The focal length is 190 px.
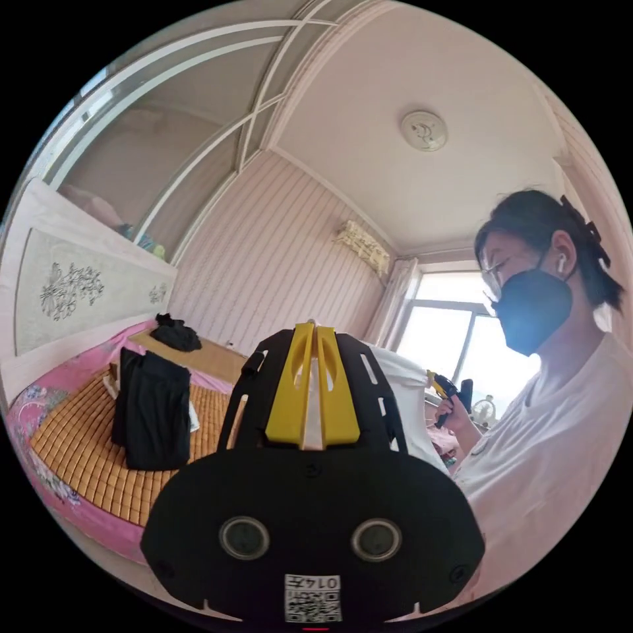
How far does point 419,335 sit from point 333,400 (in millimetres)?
3265

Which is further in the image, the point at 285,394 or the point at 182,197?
the point at 182,197

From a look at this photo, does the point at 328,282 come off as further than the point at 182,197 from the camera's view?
Yes

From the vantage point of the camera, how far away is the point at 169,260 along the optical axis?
155.5cm

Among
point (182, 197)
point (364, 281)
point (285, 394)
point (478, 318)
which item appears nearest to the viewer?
point (285, 394)

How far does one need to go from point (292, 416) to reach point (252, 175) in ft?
8.885

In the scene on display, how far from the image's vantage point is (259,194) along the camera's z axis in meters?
1.947

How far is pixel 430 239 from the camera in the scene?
258.1cm

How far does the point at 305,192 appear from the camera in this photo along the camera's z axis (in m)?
2.227

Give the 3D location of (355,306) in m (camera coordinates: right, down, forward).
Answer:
(0.605, -0.253, 3.058)

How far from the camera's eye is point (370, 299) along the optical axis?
3.202 m

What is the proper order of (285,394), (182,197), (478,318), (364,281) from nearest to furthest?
(285,394)
(182,197)
(478,318)
(364,281)

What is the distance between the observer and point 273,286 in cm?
230.5

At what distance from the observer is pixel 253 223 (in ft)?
6.576

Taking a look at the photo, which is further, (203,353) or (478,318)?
(478,318)

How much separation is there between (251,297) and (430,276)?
3104 mm

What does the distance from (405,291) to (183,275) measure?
11.112 feet

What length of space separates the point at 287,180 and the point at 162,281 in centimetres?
197.2

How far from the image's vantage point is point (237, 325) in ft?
7.074

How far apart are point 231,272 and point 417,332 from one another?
2954 millimetres

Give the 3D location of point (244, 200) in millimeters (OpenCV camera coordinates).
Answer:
(-908, -1477, 1876)

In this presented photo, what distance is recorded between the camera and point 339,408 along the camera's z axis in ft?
0.228

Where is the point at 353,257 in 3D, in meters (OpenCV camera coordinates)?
(0.562, -1.037, 2.853)
